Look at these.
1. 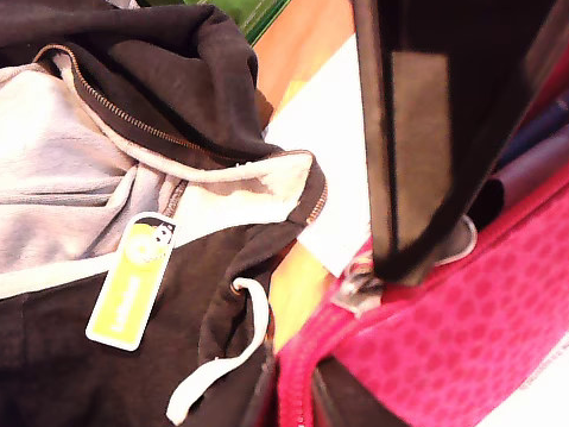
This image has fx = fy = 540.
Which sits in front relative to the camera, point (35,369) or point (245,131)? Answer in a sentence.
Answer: In the depth comparison of point (35,369) and point (245,131), the closer one is point (35,369).
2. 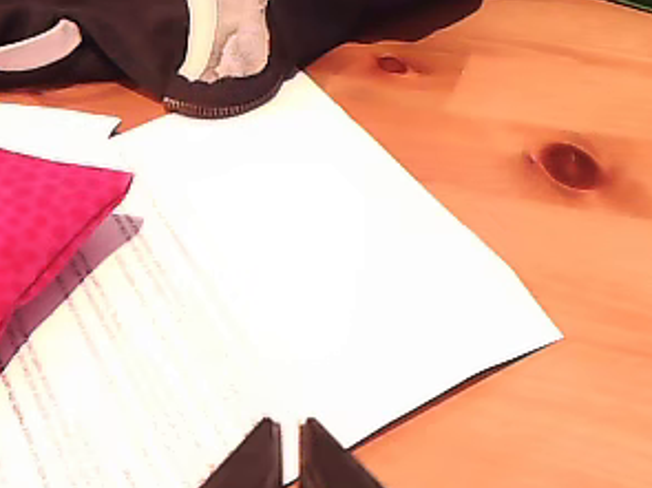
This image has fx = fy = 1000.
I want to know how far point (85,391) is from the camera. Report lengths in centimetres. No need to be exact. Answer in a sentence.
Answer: The range from the camera to point (85,391) is 36 centimetres.
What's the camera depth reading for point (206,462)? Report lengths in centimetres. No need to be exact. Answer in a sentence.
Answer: The distance between the camera and point (206,462) comes out to 33 centimetres.
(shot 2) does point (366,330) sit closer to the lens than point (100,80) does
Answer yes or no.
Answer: Yes
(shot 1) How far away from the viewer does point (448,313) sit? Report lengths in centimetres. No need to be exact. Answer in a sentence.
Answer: Point (448,313) is at a depth of 14 centimetres.
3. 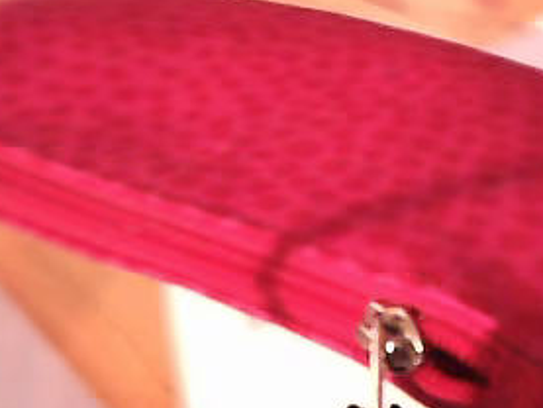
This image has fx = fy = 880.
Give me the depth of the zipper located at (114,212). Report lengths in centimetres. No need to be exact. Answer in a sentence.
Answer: The distance between the lens and the zipper located at (114,212) is 18 centimetres.
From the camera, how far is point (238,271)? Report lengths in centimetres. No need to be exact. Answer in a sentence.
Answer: In camera coordinates, point (238,271) has a depth of 16 centimetres.
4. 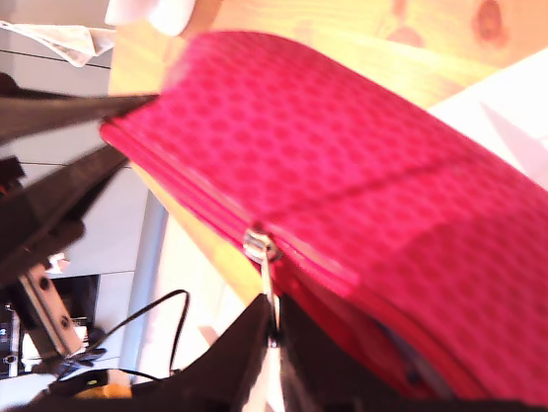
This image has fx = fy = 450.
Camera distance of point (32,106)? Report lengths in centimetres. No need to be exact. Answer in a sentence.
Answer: Relative to the camera, point (32,106) sits at a depth of 16 centimetres.
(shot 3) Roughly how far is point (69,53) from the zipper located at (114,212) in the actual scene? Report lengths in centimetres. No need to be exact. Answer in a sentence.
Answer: distance from point (69,53) to the zipper located at (114,212) is roughly 6 centimetres
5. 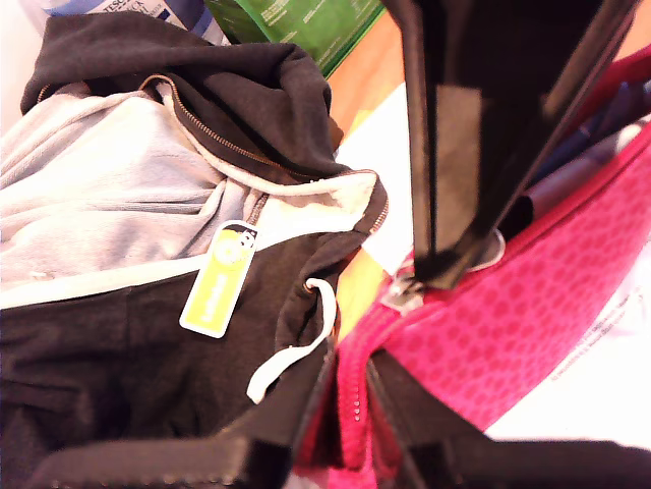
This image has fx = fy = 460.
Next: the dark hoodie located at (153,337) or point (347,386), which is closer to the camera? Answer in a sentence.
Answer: Of the dark hoodie located at (153,337) and point (347,386), the shallower in depth is point (347,386).
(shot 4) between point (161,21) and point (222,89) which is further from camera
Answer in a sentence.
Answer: Checking point (161,21) against point (222,89), the farther from the camera turns out to be point (161,21).
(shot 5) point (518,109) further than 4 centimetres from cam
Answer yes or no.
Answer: Yes
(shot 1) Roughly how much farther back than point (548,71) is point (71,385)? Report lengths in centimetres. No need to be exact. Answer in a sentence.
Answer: Relative to point (548,71), point (71,385) is further back by 26 centimetres.
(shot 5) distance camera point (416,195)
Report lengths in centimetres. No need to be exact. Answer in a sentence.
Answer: Judging by eye, point (416,195) is 11 centimetres from the camera.
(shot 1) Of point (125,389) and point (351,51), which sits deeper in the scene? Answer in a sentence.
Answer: Measured from the camera, the farther of point (125,389) and point (351,51) is point (351,51).
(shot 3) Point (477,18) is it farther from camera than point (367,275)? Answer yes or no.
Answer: Yes
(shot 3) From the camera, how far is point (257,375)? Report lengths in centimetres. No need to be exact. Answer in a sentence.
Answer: The camera sees point (257,375) at a depth of 43 centimetres.
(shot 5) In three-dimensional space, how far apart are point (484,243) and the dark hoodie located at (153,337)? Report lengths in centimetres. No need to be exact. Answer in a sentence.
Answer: Taking depth into account, point (484,243) and the dark hoodie located at (153,337) are 31 centimetres apart.
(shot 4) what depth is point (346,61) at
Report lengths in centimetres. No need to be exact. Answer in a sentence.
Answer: Relative to the camera, point (346,61) sits at a depth of 34 centimetres.
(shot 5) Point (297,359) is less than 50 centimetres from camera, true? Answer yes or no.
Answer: Yes
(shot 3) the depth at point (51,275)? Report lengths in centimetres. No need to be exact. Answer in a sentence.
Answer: Point (51,275) has a depth from the camera of 60 centimetres.
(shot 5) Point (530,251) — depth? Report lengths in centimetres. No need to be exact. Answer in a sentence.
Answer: The distance between the camera and point (530,251) comes out to 14 centimetres.
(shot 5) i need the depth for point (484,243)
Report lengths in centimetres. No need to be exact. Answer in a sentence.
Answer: Relative to the camera, point (484,243) sits at a depth of 11 centimetres.
